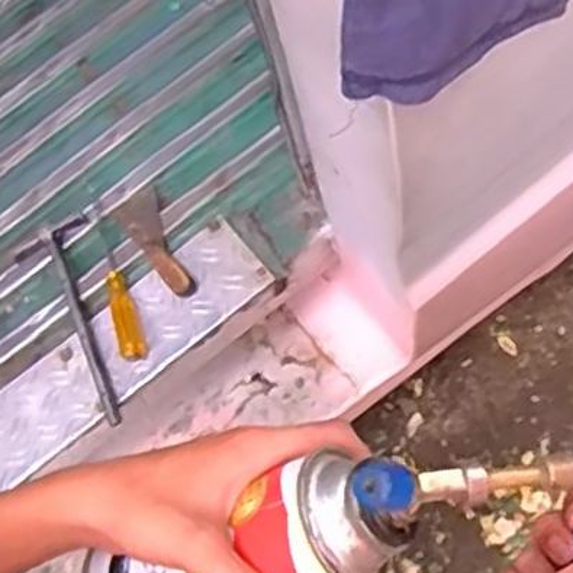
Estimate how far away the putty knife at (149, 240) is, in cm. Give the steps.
Edge pixels: (128, 198), (195, 289)
Actual size parallel to the image plane ≈ 13.1 cm
Size in the image = sqrt((195 - 128)^2 + (289 - 198)^2) = 113 px
Focal length ≈ 910 px
Depth = focal length * actual size / size in the image = 910 * 13.1 / 113 = 105.5 cm
